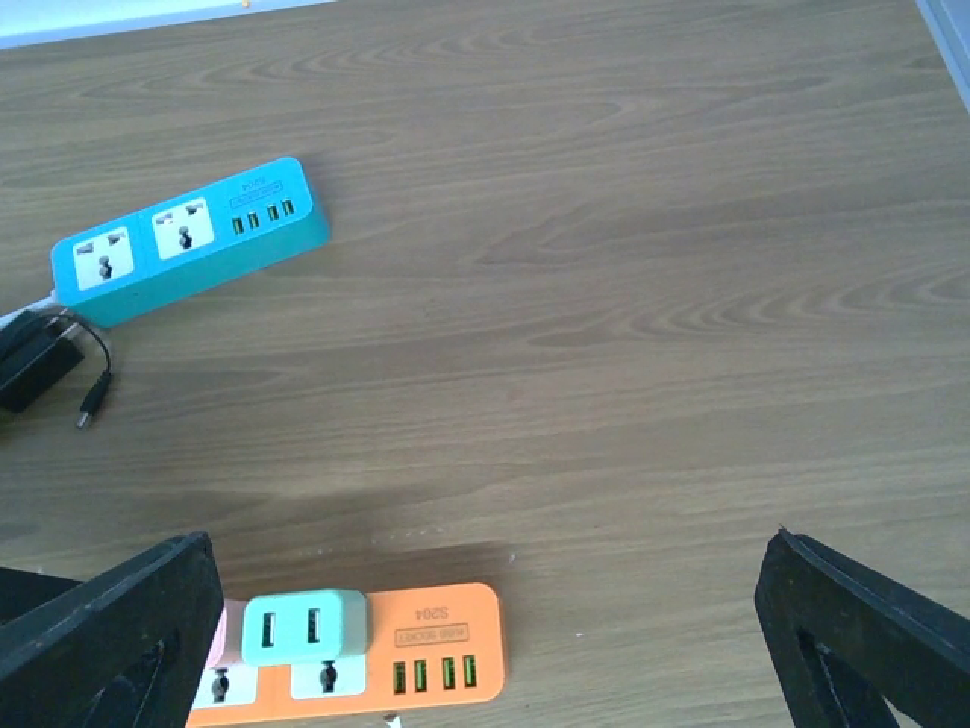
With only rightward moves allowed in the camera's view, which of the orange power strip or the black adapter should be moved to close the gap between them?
The black adapter
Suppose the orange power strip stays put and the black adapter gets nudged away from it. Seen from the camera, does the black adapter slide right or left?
Left
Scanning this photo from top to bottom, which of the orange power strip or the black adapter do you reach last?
The orange power strip
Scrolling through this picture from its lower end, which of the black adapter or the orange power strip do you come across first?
The orange power strip
